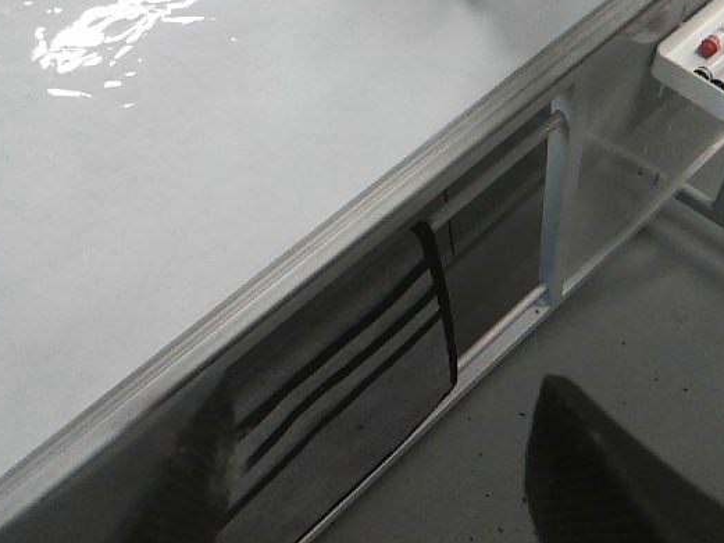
the depth at point (75, 293)?
29.2 cm
What's the camera depth reading for point (392, 0)?
32.4 cm
Give me the range from the camera to point (462, 527).
104.8 cm
What is the depth value of point (502, 499)?
105.9 cm
Is point (346, 9) less than 20 cm away from where the picture was taken? Write 1 for yes and 0 for no.
0
How far does the camera sit from point (111, 415)?
31.0 cm
Tell me the distance from the camera to point (88, 422).
30.6 cm
